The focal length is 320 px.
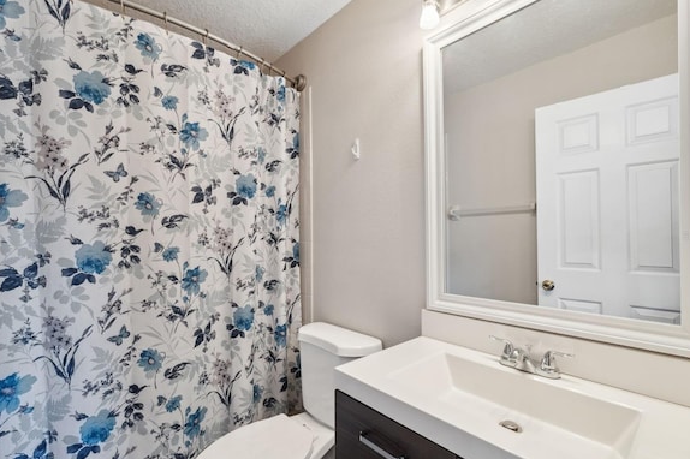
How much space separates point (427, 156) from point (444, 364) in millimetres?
723

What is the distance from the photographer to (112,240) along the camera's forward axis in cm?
119

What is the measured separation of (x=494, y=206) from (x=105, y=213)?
1.41 m

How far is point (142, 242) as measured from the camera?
4.14ft

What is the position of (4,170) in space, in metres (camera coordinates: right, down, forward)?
(-1.08, -0.19, 0.99)

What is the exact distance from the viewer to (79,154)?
1.13 metres

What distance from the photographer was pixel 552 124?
947 millimetres

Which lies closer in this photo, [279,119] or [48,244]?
[48,244]

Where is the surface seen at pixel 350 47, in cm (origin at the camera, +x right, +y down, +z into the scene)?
(2, -86, 150)

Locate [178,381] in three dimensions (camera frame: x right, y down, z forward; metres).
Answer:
(-0.71, 0.65, 1.33)

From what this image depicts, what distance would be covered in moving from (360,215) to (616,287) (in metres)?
0.93

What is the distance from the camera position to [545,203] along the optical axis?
95 centimetres

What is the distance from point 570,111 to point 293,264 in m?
1.39

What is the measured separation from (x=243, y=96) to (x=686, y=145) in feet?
5.24

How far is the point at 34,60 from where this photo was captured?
1.07m

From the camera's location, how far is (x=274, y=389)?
1674 mm

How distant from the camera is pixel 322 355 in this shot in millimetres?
1358

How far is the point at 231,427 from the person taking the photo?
1.49 meters

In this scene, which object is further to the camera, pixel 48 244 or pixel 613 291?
pixel 48 244

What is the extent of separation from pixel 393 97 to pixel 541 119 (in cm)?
57

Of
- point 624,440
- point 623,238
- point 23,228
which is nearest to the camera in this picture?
point 624,440

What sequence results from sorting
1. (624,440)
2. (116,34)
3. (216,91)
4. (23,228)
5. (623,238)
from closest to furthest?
(624,440) < (623,238) < (23,228) < (116,34) < (216,91)

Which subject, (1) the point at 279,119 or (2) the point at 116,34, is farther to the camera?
(1) the point at 279,119
